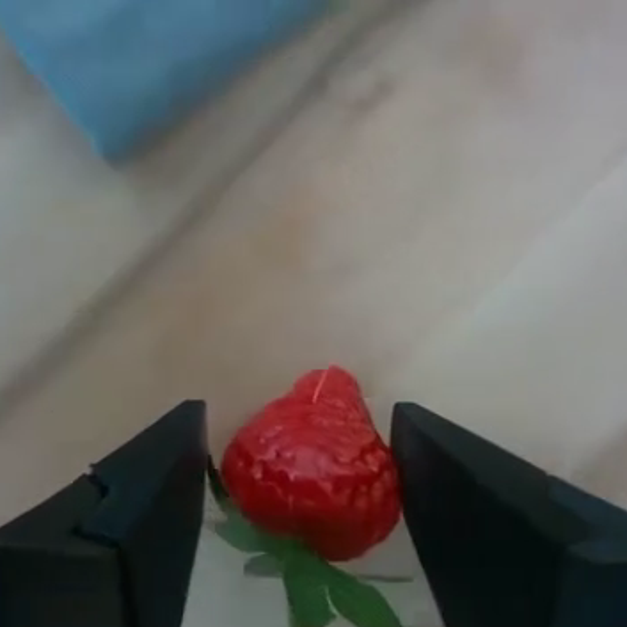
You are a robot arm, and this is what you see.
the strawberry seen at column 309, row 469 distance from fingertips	1.7cm
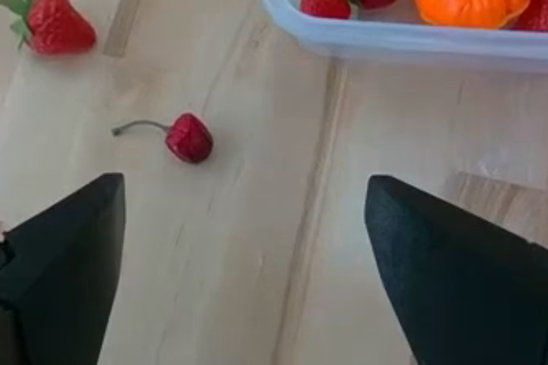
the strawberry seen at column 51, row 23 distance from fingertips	18.7cm
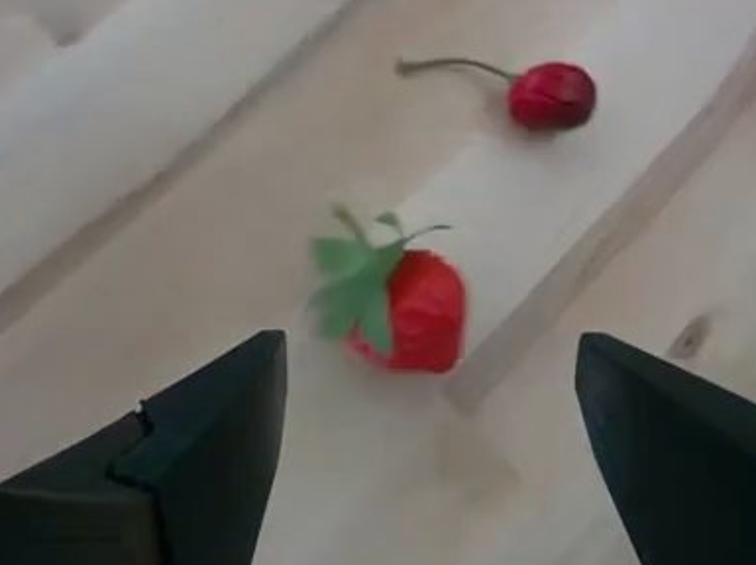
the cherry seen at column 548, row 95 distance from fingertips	9.7cm
